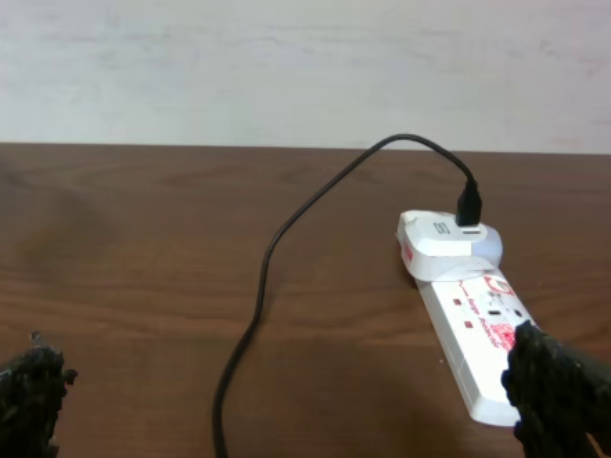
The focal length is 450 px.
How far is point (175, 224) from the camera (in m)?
0.451
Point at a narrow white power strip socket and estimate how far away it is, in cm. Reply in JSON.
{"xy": [450, 253], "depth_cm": 32.7}
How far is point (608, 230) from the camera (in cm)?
45.0
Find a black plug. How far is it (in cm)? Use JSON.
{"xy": [470, 204], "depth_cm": 33.2}
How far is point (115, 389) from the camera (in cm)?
28.6
